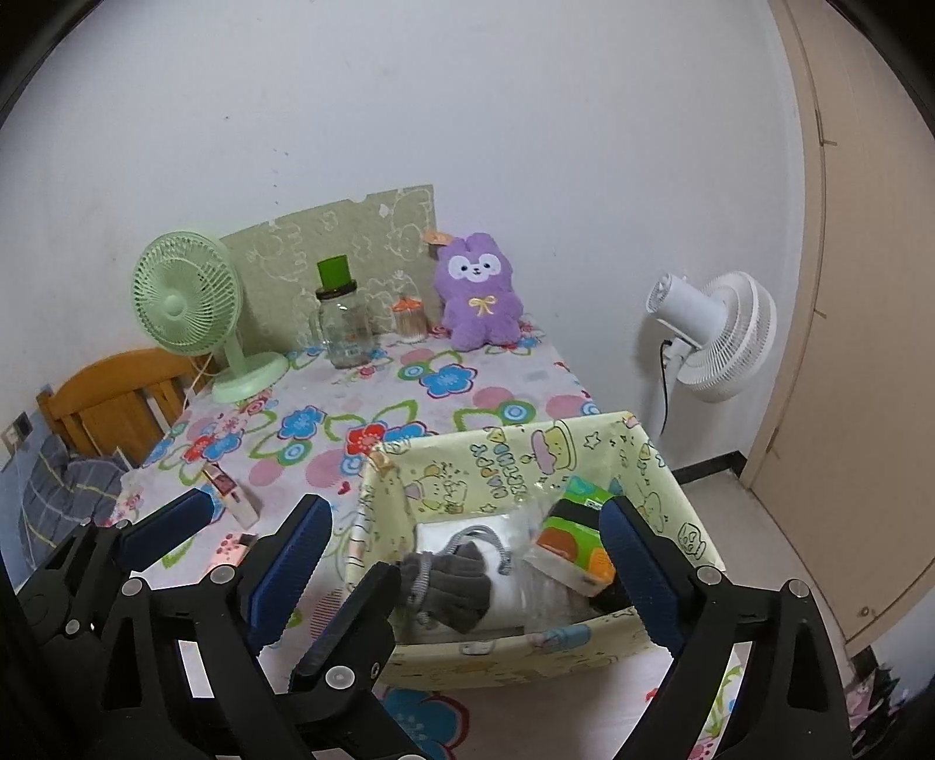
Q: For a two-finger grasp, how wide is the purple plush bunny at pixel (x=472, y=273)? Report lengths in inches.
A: 4.8
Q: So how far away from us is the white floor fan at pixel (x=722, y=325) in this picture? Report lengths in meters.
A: 0.555
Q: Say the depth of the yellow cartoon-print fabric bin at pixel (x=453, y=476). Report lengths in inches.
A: 10.2
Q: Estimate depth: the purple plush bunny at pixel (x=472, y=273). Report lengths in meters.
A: 0.575
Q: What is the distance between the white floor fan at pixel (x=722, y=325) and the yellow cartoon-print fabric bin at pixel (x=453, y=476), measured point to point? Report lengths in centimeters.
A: 61.9
